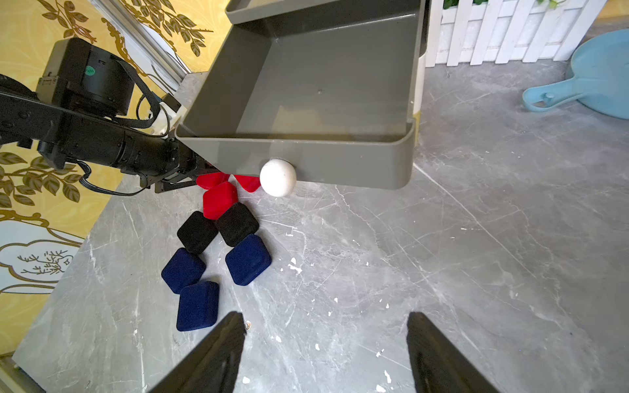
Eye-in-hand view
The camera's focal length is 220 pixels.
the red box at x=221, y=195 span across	0.07 metres.
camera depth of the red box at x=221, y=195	0.40 metres.
